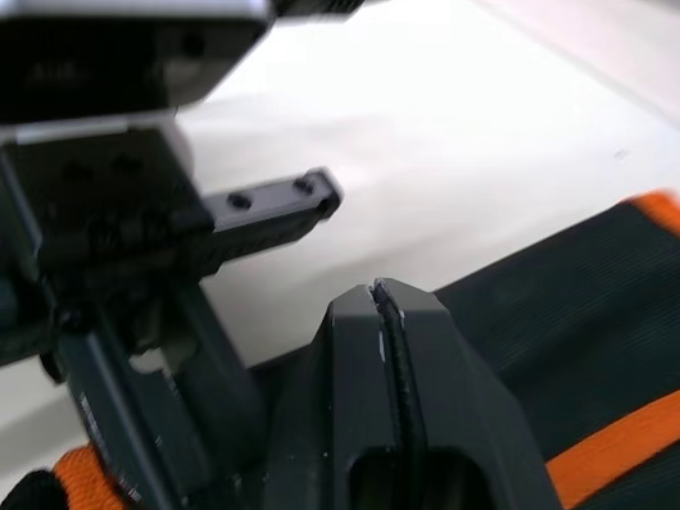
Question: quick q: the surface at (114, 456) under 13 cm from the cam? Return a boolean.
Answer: True

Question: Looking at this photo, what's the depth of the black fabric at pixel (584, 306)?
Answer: 15.8 cm.

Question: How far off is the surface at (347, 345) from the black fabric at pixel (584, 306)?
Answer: 11.7 cm.

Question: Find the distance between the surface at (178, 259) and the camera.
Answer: 11.2 cm.

